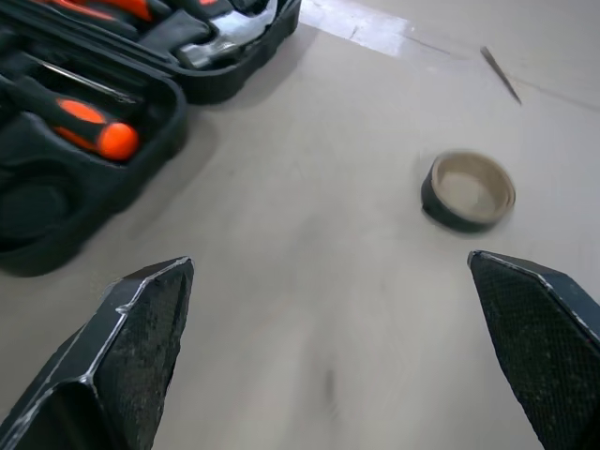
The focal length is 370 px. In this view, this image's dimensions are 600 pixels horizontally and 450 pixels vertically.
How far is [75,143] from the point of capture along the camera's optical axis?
0.698 feet

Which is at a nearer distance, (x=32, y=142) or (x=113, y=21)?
(x=32, y=142)

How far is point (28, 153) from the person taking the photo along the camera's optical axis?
0.675ft

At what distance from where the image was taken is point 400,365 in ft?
0.564

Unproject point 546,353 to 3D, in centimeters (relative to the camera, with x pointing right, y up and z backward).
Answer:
(4.9, -2.5, -7.0)

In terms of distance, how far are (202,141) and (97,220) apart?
80mm

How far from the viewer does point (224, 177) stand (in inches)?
8.58

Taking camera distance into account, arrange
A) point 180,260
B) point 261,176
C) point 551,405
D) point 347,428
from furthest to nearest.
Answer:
point 261,176
point 347,428
point 180,260
point 551,405

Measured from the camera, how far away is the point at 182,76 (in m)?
0.231

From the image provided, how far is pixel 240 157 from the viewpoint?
0.227 meters

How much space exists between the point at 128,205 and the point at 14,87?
0.113 m

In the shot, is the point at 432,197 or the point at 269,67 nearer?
the point at 432,197

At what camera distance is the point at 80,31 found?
0.803 feet

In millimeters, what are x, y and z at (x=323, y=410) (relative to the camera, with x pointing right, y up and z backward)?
(13, -82, -163)

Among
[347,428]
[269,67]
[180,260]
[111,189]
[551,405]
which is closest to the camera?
[551,405]

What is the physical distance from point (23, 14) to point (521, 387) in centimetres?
33.7

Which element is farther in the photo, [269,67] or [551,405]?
[269,67]

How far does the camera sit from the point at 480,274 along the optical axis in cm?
9.7

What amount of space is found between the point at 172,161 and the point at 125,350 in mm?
174

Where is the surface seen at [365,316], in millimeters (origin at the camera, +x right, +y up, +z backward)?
(35, -46, -186)

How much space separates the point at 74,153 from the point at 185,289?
6.08 inches

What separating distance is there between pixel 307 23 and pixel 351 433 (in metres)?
0.294

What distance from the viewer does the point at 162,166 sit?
0.218 meters
